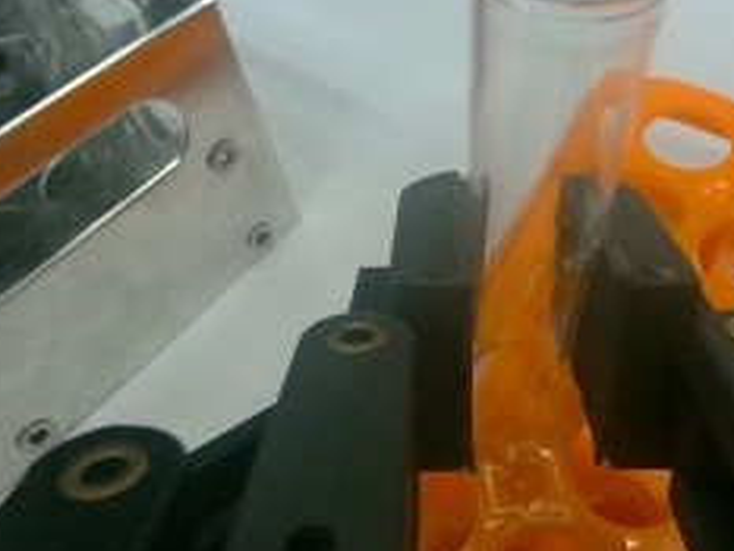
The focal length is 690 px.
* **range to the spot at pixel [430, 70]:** 9.1 in.
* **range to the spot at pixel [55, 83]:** 5.4 in.
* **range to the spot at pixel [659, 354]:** 3.0 in.
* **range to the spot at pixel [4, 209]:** 6.1 in.
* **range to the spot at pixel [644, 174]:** 5.0 in.
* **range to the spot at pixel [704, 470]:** 2.8 in.
